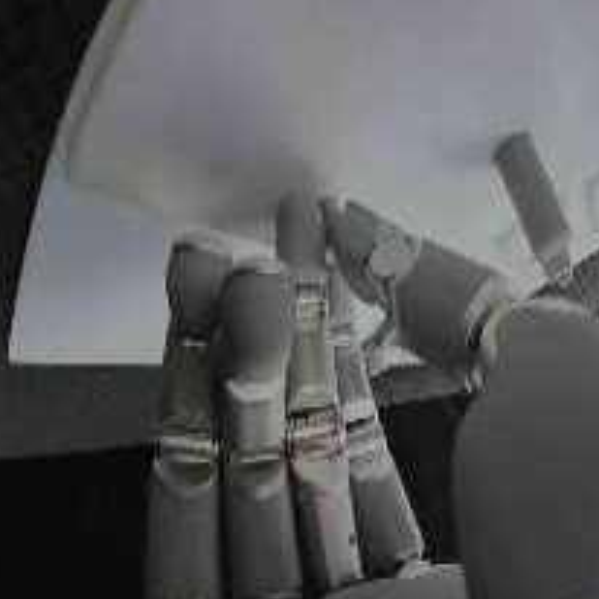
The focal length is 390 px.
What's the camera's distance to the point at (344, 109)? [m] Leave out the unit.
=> 0.106
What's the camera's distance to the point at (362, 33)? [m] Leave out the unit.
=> 0.088
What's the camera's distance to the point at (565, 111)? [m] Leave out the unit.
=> 0.129
